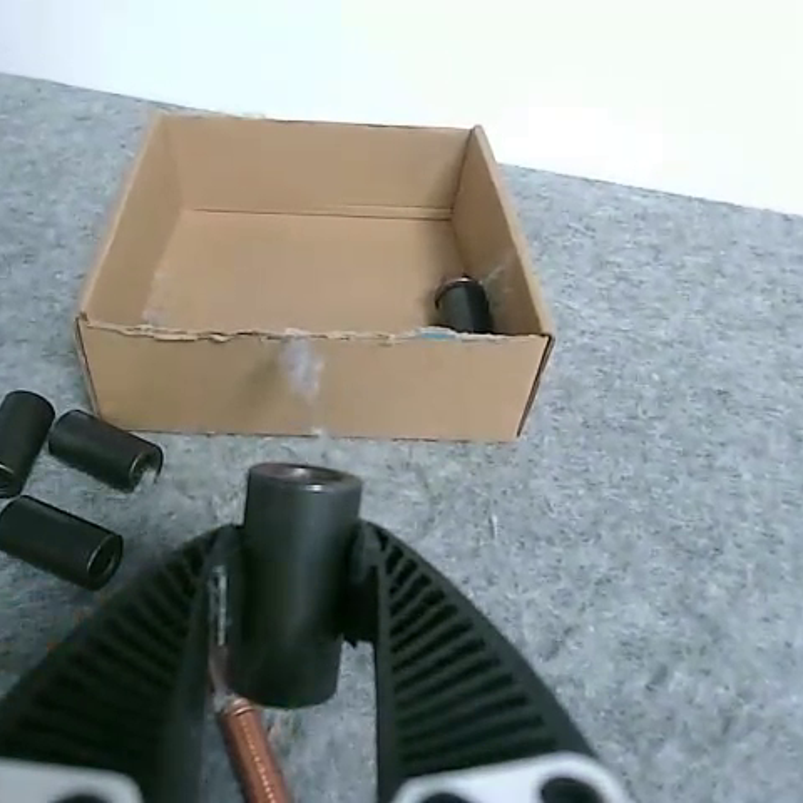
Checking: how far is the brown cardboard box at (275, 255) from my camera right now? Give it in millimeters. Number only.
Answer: 351
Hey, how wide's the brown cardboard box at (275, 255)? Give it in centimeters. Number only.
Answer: 14.9
